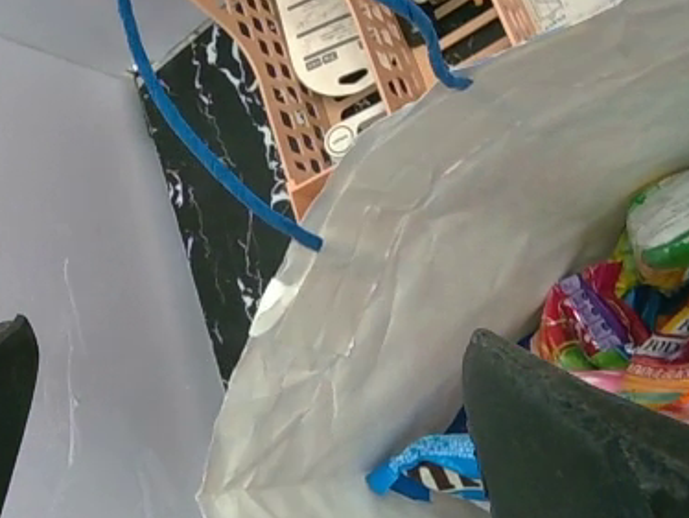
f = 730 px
> Tell me how far into the scene pixel <225, 511> sits, measured from the camera. Give it in meters. Format: JSON
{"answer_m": 0.255}
> Range to pixel <315, 391> in meters? Format: JSON
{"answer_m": 0.280}
> Need to know the nearer one: pixel <144, 306> or pixel <592, 133>. Format: JSON
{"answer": "pixel <592, 133>"}
> Using depth, how far is pixel <537, 105> from pixel <592, 133> in meters? Format: JSON
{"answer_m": 0.048}
> Distance, pixel <216, 336> to pixel <144, 306> in meters? Format: JSON
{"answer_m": 0.067}
